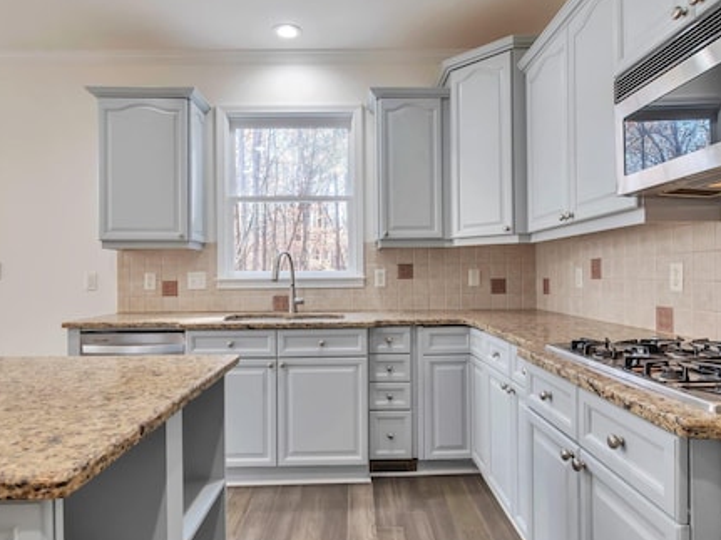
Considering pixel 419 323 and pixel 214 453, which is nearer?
pixel 214 453

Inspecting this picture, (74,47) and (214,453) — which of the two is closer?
(214,453)

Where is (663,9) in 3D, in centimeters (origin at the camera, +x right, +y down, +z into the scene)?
(83, -71, 143)

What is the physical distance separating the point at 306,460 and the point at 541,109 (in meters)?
2.16

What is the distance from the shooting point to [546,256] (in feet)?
10.7

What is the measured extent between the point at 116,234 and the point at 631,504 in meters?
2.90

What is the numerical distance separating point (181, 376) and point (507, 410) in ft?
4.80

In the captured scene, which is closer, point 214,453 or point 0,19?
point 214,453

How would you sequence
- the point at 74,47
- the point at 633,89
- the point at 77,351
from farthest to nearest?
the point at 74,47, the point at 77,351, the point at 633,89

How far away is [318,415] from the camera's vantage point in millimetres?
2760

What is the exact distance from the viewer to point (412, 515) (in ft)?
7.83

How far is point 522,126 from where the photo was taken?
277 centimetres

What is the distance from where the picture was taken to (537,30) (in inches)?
125

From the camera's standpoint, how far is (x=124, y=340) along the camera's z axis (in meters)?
2.72

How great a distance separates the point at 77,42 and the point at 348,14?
1761 millimetres

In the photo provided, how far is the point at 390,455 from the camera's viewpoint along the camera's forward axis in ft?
9.31

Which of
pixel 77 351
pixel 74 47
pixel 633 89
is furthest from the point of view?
pixel 74 47

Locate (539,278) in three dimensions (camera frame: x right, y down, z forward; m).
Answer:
(1.18, 0.06, 3.40)

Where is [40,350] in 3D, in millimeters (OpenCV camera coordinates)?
(-2125, 536, 3400)

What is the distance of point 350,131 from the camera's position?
11.5 feet

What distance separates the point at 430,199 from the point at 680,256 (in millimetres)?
1494

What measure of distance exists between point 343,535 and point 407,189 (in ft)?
6.33

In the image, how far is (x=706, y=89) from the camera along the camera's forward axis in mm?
1239
